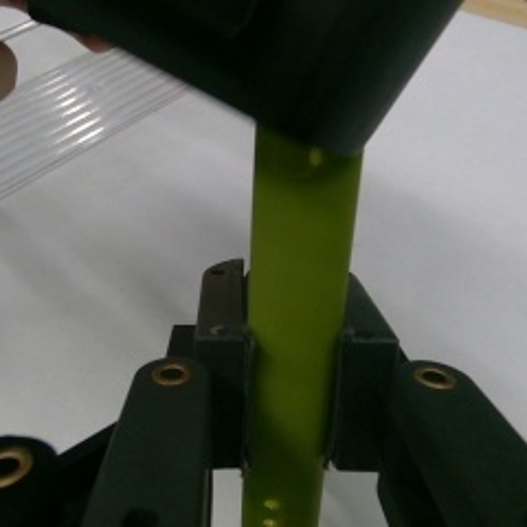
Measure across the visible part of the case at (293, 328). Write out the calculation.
True size ≈ 1.4 cm
Edges: (249, 326), (339, 331)
Size in the image = √((339 − 249)² + (331 − 326)²) = 90 px
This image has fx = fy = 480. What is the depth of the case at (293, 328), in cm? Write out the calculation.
Distance from the camera = focal length × true size ÷ size in the image = 480 × 1.4 ÷ 90 = 7.5 cm
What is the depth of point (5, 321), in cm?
20.4
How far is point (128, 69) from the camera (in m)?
0.326
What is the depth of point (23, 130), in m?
0.290
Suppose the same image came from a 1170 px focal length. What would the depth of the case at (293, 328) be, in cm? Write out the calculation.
Distance from the camera = focal length × true size ÷ size in the image = 1170 × 1.4 ÷ 90 = 18.2 cm
